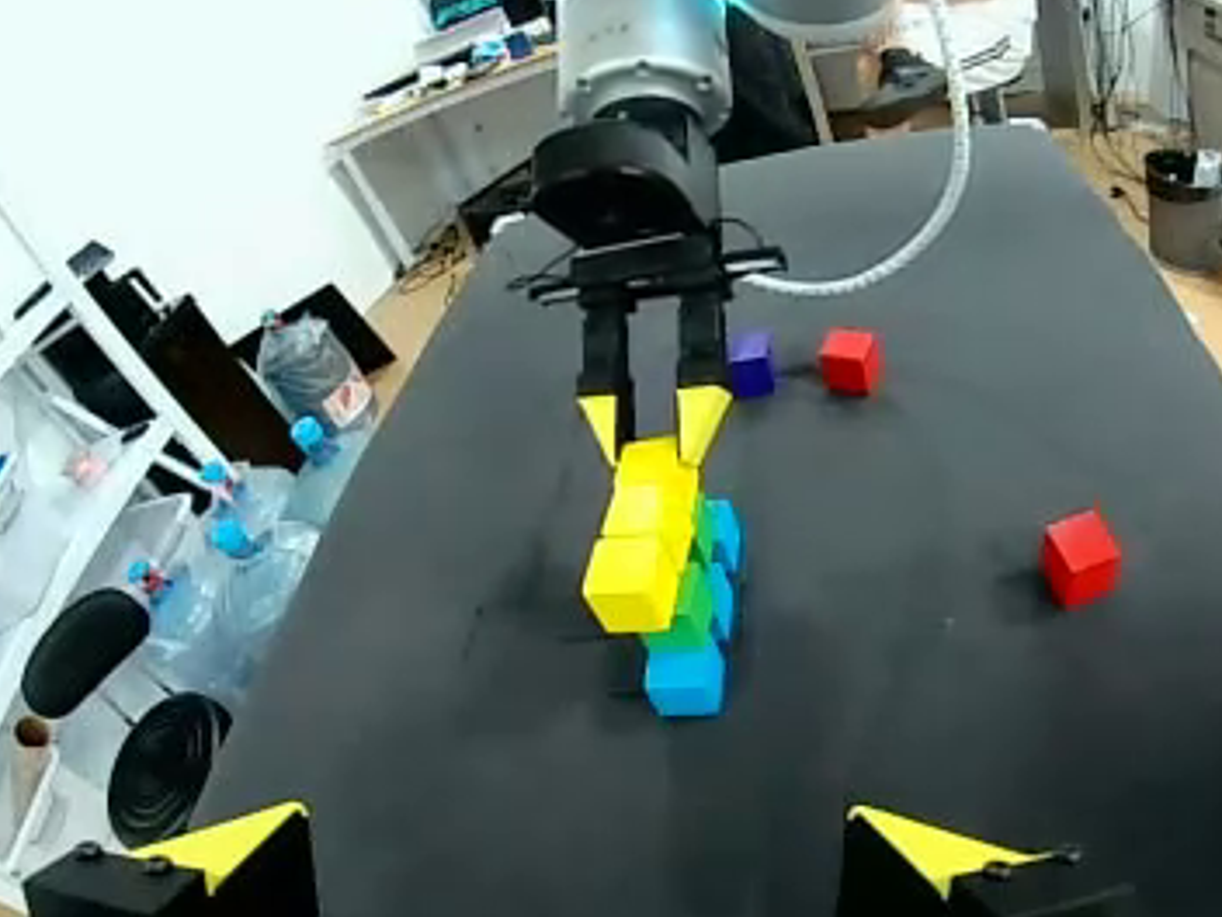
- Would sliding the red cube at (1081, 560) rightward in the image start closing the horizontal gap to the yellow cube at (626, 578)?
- No
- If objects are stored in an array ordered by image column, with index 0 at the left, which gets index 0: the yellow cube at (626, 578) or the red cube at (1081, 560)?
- The yellow cube
